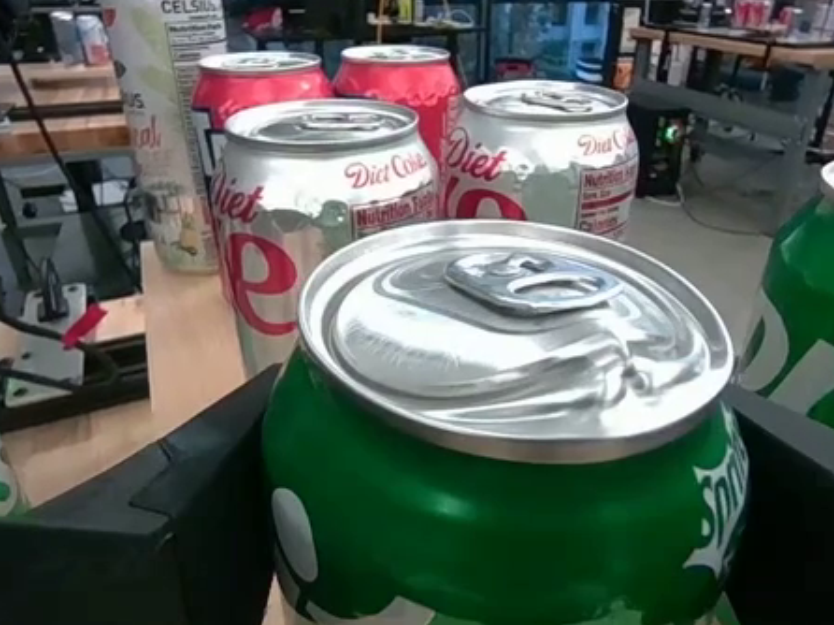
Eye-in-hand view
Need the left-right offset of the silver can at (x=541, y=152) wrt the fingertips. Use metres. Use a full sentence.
Lining my fingers up with the silver can at (x=541, y=152) takes a sideways move of 0.02 metres right.
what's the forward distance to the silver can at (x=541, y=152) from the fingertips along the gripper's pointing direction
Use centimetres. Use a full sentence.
The approach depth from the fingertips to the silver can at (x=541, y=152) is about 9 centimetres.
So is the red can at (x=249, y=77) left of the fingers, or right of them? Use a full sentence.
For alignment with the red can at (x=249, y=77), the direction of travel is left.
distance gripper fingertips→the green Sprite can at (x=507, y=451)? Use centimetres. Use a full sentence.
The gap between the jaw tips and the green Sprite can at (x=507, y=451) is about 5 centimetres.
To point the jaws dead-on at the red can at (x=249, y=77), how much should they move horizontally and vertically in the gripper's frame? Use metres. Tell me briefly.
Move the gripper 0.09 metres left and 0.05 metres up.
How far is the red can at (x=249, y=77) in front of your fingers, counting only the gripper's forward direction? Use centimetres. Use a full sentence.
The forward offset of the red can at (x=249, y=77) from the gripper's fingertips along the gripper's pointing direction is 18 centimetres.
